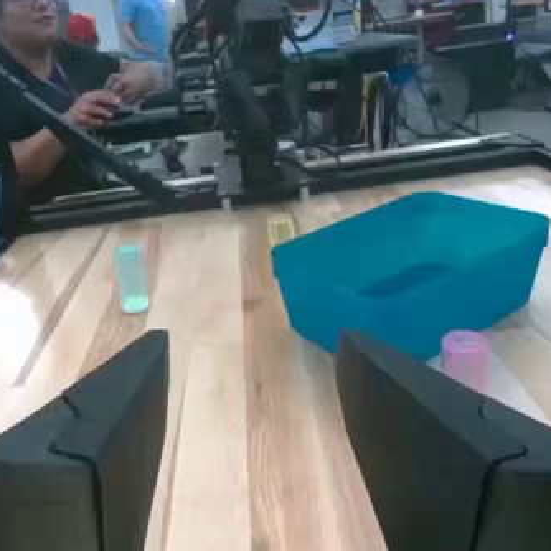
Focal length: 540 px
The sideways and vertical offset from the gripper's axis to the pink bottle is 13 centimetres right and 9 centimetres down.
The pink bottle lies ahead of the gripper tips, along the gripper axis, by 15 centimetres.
